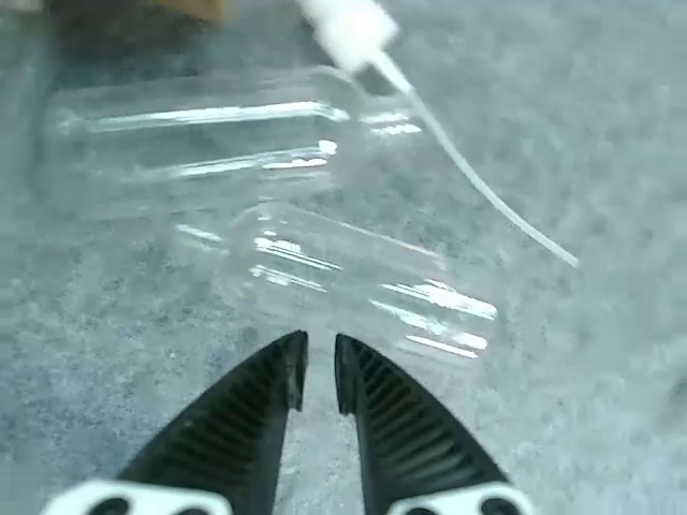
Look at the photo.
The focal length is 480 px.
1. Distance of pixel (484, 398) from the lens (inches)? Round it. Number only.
8
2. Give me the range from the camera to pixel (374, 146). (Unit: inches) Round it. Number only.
7
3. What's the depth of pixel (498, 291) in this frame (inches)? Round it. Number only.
8
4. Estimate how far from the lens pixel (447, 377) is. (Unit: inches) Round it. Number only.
8
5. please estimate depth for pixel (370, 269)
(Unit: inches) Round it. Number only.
8
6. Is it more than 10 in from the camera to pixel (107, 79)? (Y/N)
N
